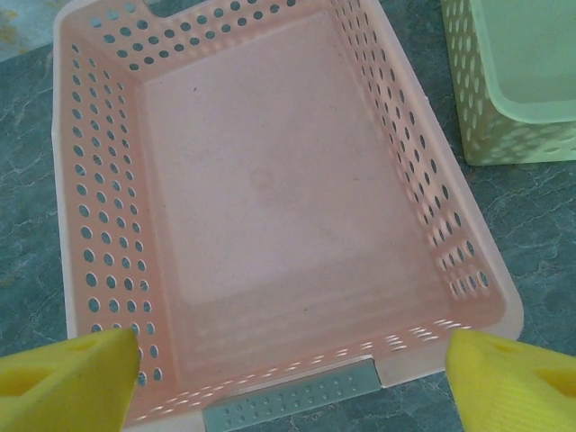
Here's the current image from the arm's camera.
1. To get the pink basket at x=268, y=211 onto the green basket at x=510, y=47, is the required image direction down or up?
up
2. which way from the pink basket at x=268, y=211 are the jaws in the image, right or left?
right
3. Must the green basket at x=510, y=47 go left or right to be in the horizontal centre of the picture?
left
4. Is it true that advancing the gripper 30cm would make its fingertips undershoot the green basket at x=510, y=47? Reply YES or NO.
NO
